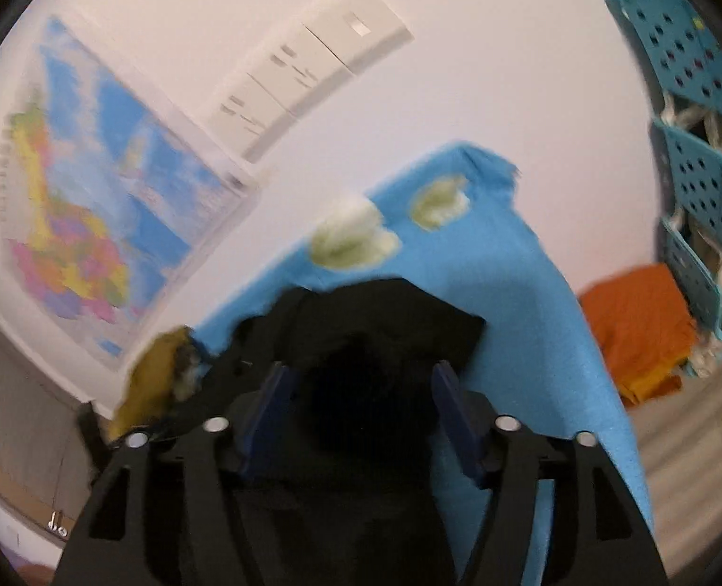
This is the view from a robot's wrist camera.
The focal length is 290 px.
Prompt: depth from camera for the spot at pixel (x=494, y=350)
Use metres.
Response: 0.170 metres

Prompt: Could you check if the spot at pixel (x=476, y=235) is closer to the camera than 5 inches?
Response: no

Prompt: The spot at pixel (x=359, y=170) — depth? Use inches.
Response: 13.9 inches

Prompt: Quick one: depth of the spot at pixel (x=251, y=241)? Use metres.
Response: 0.422 metres

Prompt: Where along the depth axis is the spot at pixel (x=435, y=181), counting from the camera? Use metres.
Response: 0.351 metres

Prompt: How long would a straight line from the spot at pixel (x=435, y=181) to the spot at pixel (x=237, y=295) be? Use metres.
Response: 0.363 metres

